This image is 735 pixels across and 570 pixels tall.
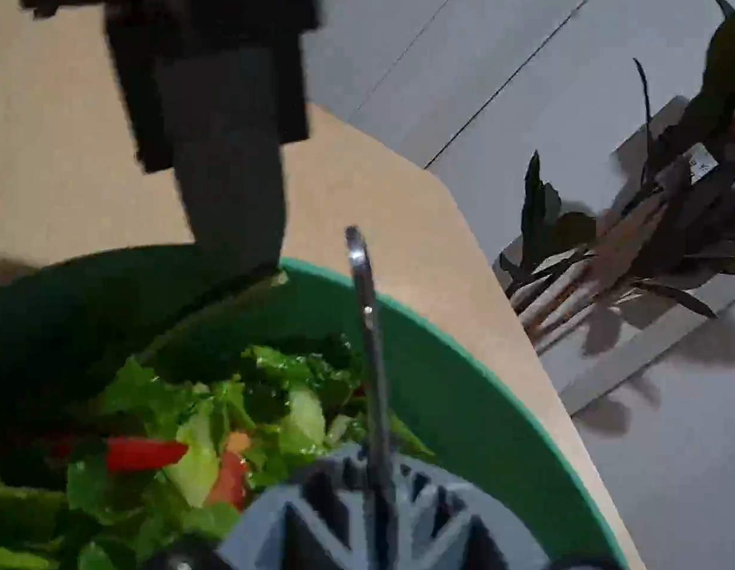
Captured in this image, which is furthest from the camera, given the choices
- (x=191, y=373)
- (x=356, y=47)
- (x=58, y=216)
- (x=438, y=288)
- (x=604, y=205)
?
(x=356, y=47)

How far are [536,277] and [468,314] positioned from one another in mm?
1037

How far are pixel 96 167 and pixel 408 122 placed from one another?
2.23 m

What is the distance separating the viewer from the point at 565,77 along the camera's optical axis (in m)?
2.06

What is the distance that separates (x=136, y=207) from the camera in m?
0.30

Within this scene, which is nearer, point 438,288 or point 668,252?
point 438,288

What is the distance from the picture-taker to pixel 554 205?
61.40 inches

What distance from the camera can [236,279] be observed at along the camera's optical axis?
0.16m

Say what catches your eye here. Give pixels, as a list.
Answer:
- spoon [364,312]

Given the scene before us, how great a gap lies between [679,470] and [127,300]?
157.8cm

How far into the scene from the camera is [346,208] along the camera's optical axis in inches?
18.30

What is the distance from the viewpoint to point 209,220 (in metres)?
0.15

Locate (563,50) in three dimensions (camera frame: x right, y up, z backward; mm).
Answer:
(739, 891, -2113)

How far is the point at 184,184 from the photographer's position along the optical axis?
13.5 cm

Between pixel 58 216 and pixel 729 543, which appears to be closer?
pixel 58 216

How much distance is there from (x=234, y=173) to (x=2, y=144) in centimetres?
20.0

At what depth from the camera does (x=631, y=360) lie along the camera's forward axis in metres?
1.49

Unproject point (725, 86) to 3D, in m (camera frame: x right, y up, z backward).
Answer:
(0.767, 0.430, -1.152)
